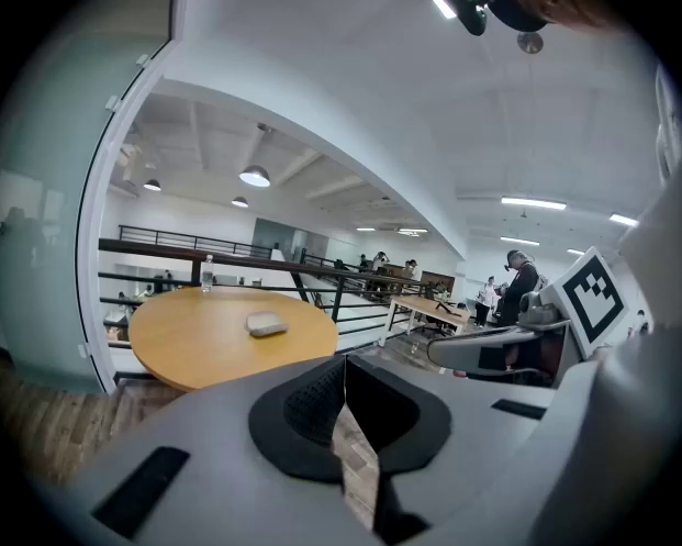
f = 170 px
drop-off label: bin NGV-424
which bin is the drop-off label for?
bin NGV-424
How far off is the case seen at (266, 322) from whoever took this picture? (in cm)
64 centimetres
What is the distance between the camera and the point at (375, 244)? (in cm)
691 centimetres
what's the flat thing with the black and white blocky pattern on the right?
it's a square fiducial marker, the kind used for tracking.
Looking at this photo, what's the depth of the point at (447, 236)? (in cm)
354 centimetres
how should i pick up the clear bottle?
grip it gently around the middle and keep it upright so it doesn't tip or get crushed.
Tell me how far into the scene the point at (392, 262) sits, measured from the camera. (in cm)
654 centimetres
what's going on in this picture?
a wrist camera looks past a gripper's black-padded fingers at a round wooden table by a railing, with people and more tables in a big white indoor space.
